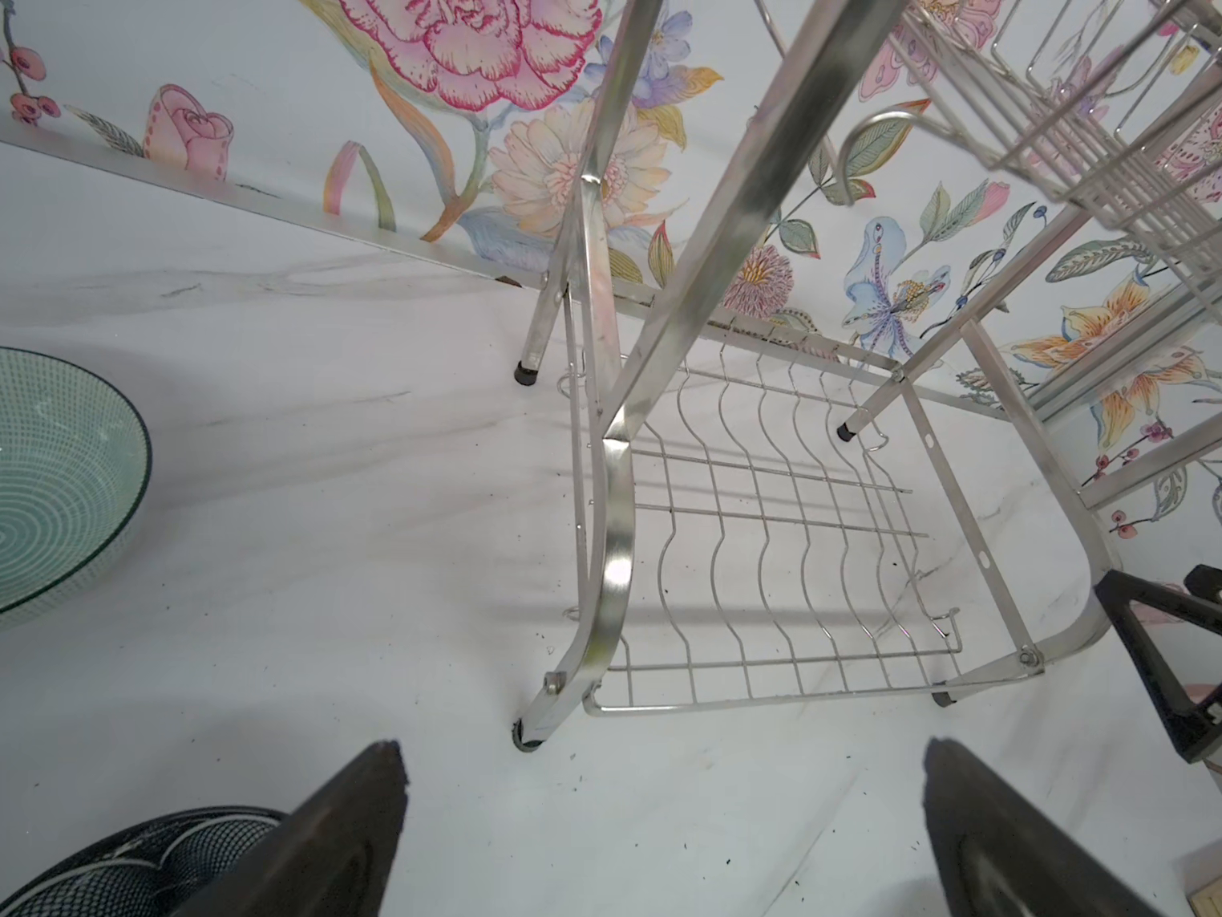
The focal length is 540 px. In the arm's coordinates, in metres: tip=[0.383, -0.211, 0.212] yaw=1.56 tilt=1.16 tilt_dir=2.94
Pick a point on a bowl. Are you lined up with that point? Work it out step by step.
Bowl: at (24, 439)
Going straight down, the gripper lands at: (474, 864)
Offset right in the image ≈ -0.215 m
Offset up in the image ≈ 0.132 m
Image right, in the arm's axes = (cos(yaw), sin(yaw)) = (cos(1.56), sin(1.56)) = (0.011, 1.000)
Image up, in the arm's axes = (-sin(yaw), cos(yaw)) = (-1.000, 0.011)
Move = offset right · image right + offset up · image up = -0.215 · (0.011, 1.000) + 0.132 · (-1.000, 0.011) = (-0.134, -0.214) m
New position = tip + move = (0.383, -0.211) + (-0.134, -0.214) = (0.249, -0.425) m
Length of the move = √((-0.134)² + (-0.214)²) = 0.252 m
Lined up (within 0.02 m)? 0.252 ≥ 0.02, so no
